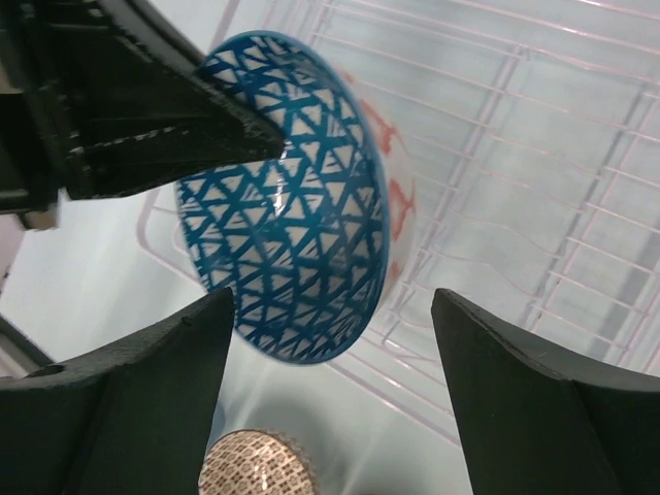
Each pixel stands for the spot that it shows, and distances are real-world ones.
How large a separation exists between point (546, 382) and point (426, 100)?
35.1 cm

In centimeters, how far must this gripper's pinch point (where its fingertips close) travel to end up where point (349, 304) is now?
1.8

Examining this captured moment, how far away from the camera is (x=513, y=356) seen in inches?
3.35

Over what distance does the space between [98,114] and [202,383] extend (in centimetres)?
9.7

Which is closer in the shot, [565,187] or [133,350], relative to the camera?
[133,350]

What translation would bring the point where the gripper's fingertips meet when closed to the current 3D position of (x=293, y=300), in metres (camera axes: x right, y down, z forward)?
(-0.016, 0.008, 0.034)

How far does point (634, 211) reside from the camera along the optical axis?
318 mm

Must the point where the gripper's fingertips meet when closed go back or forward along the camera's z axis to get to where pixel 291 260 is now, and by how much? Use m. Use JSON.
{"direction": "forward", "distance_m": 0.046}

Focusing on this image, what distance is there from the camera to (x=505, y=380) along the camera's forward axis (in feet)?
0.28

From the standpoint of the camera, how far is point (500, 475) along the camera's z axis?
9.0cm

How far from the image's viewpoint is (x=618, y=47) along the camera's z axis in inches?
12.96

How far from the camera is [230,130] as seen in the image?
6.54 inches

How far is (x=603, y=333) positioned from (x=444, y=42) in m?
0.29

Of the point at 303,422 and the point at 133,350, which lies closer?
the point at 133,350

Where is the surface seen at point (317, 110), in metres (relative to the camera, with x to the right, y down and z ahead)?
(-0.006, -0.055, 0.167)

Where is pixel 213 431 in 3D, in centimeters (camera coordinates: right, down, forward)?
(-12.6, 19.9, 43.0)

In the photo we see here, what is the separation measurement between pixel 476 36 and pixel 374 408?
0.35 m

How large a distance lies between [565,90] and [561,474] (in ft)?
1.17

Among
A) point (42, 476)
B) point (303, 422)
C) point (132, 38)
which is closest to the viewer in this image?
point (42, 476)

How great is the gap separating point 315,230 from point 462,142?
0.23 metres

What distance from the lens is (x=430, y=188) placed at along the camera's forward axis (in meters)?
0.37

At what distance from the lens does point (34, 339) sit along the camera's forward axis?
21.14 inches

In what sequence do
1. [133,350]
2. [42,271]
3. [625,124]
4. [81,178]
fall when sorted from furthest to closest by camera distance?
[42,271], [625,124], [81,178], [133,350]

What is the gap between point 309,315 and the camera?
17.2cm

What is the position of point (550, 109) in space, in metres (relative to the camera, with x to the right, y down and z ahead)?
(0.184, -0.114, 0.343)

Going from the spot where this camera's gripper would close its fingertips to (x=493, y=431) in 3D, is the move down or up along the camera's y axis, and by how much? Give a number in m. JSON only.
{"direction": "down", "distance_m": 0.026}
